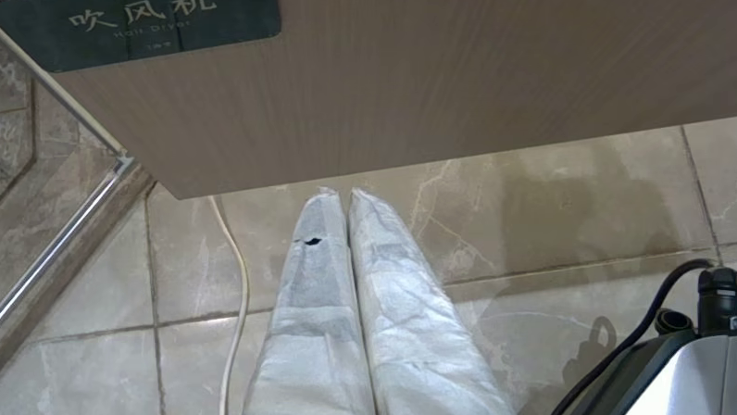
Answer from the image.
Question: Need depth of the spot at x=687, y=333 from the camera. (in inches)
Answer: 15.3 in.

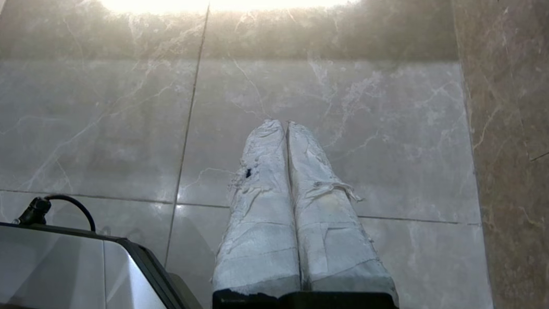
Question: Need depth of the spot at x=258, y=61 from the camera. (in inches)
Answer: 29.3 in.

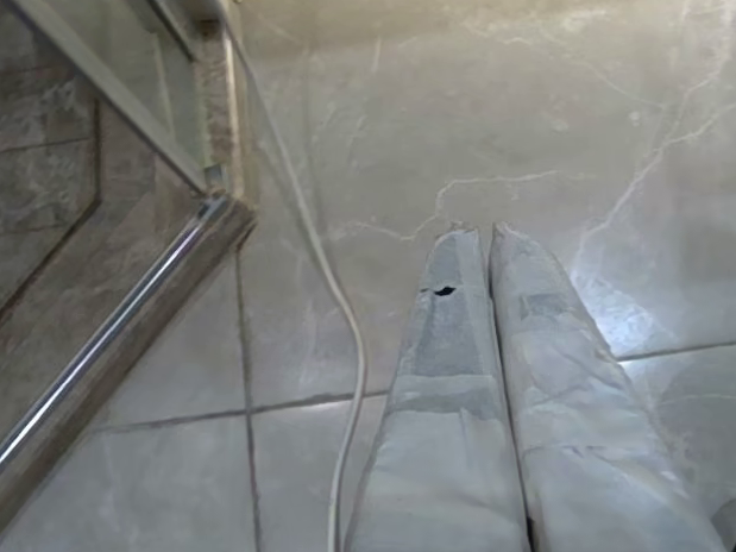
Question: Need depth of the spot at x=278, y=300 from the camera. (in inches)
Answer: 25.6 in.

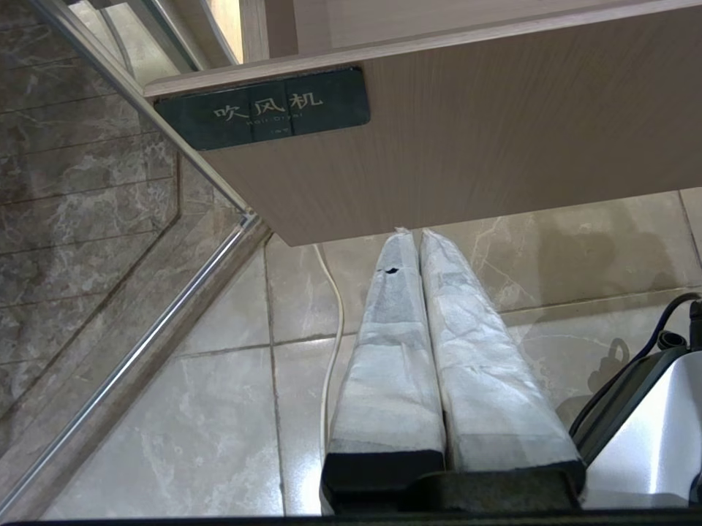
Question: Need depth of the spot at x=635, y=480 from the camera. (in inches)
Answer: 12.9 in.

